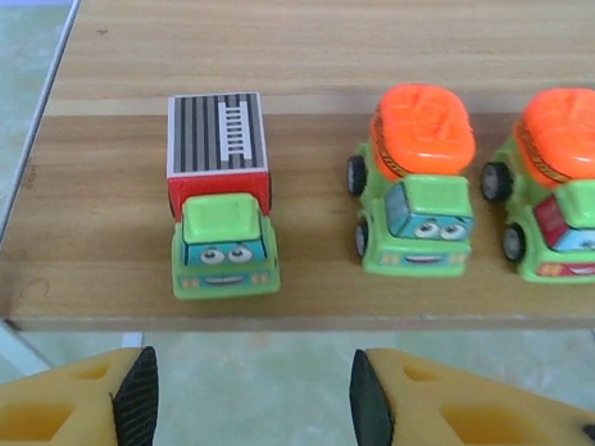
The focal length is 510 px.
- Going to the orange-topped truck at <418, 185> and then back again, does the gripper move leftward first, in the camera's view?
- no
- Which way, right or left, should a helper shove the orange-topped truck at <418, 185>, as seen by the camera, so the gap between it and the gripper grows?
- right
